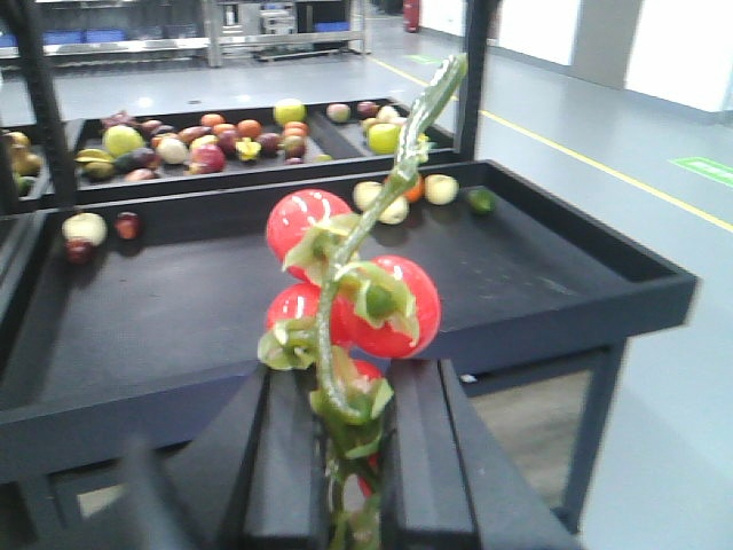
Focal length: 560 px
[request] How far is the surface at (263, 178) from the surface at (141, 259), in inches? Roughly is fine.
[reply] 17 in
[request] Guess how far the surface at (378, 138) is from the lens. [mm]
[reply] 1803 mm
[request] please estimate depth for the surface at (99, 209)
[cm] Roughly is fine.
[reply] 134 cm
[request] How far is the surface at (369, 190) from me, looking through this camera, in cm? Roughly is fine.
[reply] 143 cm
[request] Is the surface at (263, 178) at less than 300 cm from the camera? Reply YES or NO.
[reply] YES
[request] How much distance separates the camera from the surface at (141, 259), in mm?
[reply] 1247 mm
